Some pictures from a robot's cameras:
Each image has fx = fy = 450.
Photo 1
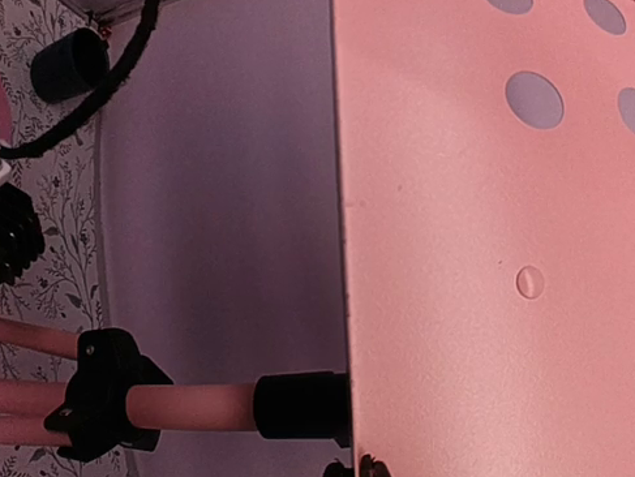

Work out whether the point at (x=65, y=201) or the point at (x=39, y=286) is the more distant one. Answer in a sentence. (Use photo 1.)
Of the point at (x=65, y=201) and the point at (x=39, y=286), the more distant from the viewpoint is the point at (x=65, y=201).
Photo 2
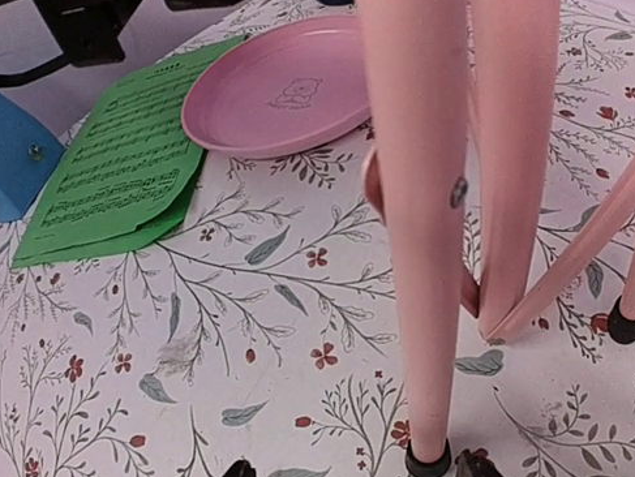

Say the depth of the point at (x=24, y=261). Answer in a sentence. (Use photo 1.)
The point at (x=24, y=261) lies at roughly 14.5 centimetres from the camera.
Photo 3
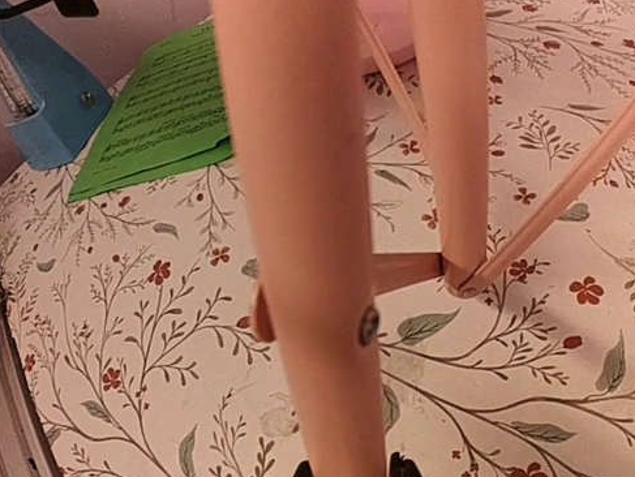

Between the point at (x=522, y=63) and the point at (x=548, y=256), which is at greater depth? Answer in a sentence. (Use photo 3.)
As for the point at (x=522, y=63) and the point at (x=548, y=256), the farther away is the point at (x=522, y=63).
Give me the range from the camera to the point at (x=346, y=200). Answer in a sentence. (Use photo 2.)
The point at (x=346, y=200) has a depth from the camera of 28.3 centimetres.
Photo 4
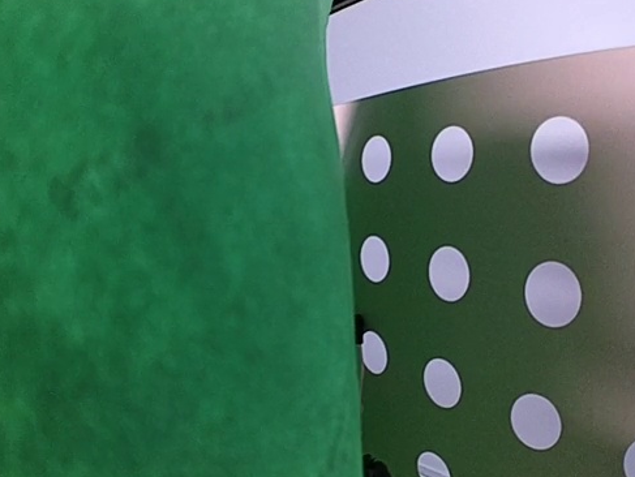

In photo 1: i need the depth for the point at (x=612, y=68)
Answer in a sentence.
The distance between the lens and the point at (x=612, y=68) is 12.8 centimetres.
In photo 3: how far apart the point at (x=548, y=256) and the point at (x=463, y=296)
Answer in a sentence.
Measured point to point, the point at (x=548, y=256) and the point at (x=463, y=296) are 5.2 centimetres apart.
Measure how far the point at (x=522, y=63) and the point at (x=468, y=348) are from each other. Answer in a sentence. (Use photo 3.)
A string stretched from the point at (x=522, y=63) to the point at (x=468, y=348) would measure 23.9 centimetres.
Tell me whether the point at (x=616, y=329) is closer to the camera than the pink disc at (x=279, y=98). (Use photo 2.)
Yes.
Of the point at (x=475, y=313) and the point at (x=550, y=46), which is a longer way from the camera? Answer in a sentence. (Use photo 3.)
As for the point at (x=475, y=313) and the point at (x=550, y=46), the farther away is the point at (x=550, y=46).
